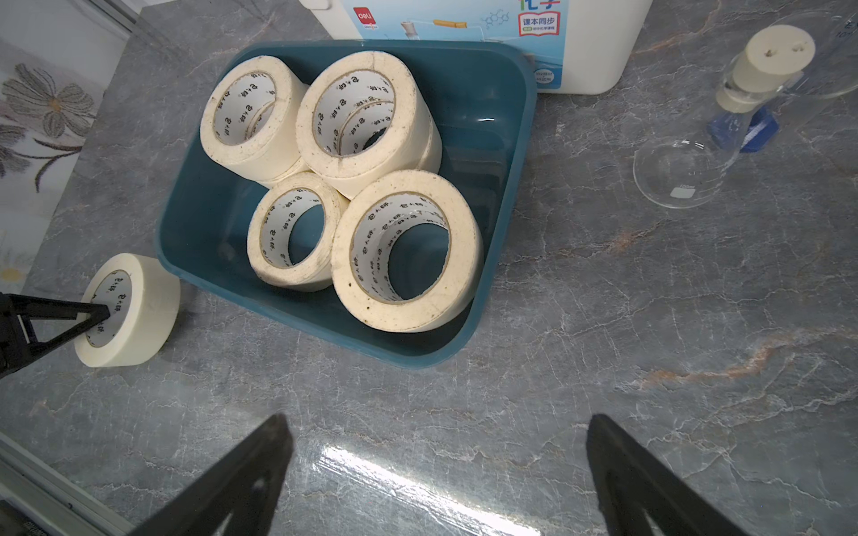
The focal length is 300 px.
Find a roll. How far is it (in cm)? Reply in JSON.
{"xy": [412, 198], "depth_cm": 23.4}
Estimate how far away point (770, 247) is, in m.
0.218
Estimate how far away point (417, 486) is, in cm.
25.4
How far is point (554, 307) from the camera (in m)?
0.252
